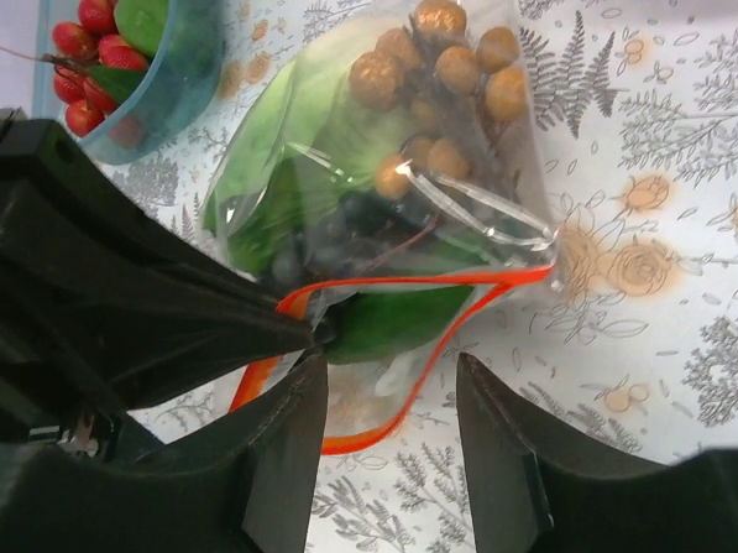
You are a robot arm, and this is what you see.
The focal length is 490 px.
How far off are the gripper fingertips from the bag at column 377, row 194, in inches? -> 3.1 in
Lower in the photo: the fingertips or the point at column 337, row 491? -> the point at column 337, row 491
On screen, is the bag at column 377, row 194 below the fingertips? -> no
